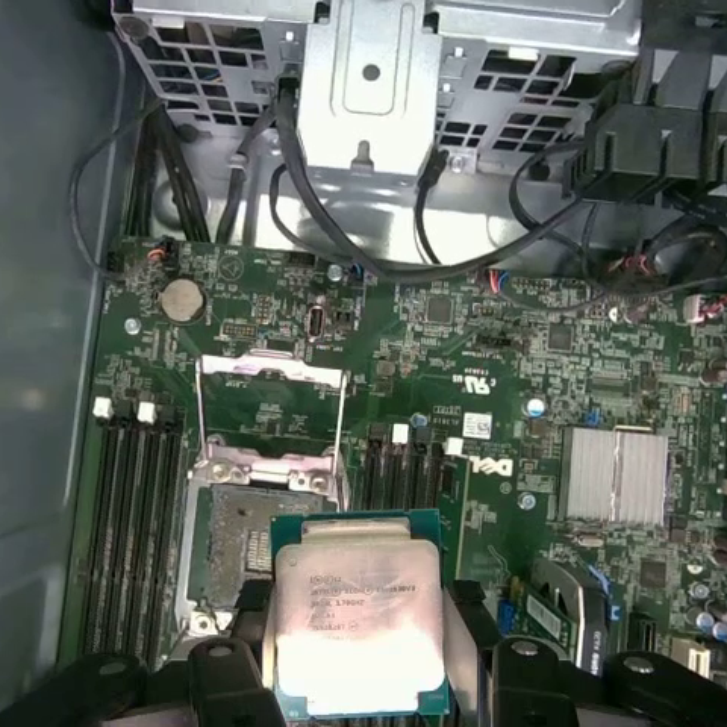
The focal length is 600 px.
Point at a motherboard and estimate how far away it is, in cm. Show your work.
Pixel: (270, 385)
Opposite edges: (84, 448), (721, 481)
Apparent size = sqrt((721 - 84)^2 + (481 - 448)^2) = 638 px
Physical size: about 30.0 cm
Depth = focal length * physical size / apparent size = 600 * 30.0 / 638 = 28.2 cm
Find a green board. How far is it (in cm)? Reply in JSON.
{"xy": [441, 356], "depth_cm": 28.6}
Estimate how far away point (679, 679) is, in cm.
10.1
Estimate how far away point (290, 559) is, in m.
0.157
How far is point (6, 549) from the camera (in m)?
0.231
